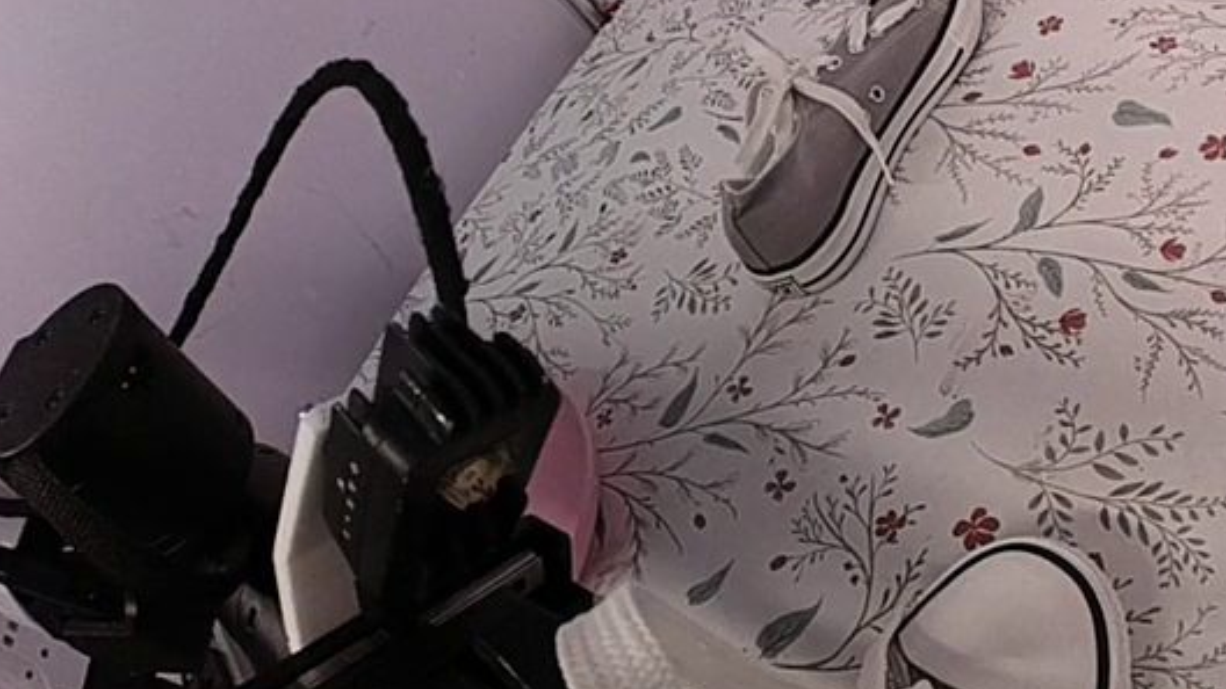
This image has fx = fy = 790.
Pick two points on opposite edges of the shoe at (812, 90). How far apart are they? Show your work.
True size ≈ 9.2 cm
Opposite edges: (755, 59), (907, 143)
Size in the image = √((907 − 755)² + (143 − 59)²) = 174 px
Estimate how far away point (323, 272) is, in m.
0.708
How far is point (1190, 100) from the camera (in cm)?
30.4
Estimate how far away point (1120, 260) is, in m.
0.290
